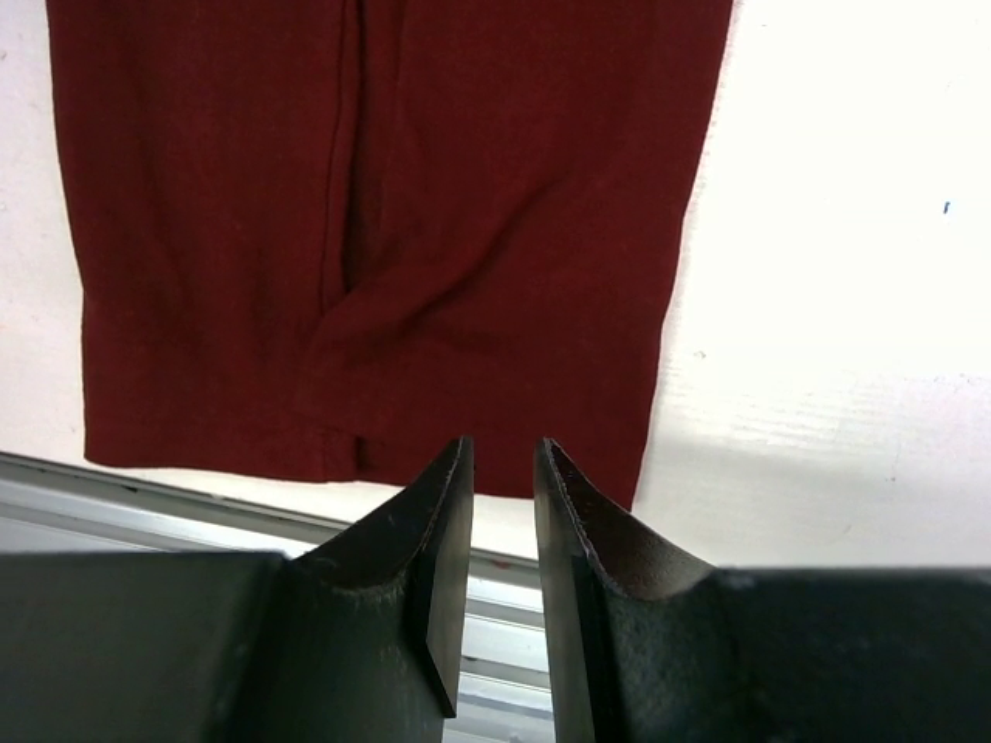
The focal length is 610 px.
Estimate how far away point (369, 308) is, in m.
0.223
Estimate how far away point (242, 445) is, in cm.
24.7
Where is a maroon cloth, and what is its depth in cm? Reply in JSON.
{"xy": [377, 231], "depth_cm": 22.1}
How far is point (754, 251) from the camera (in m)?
0.217
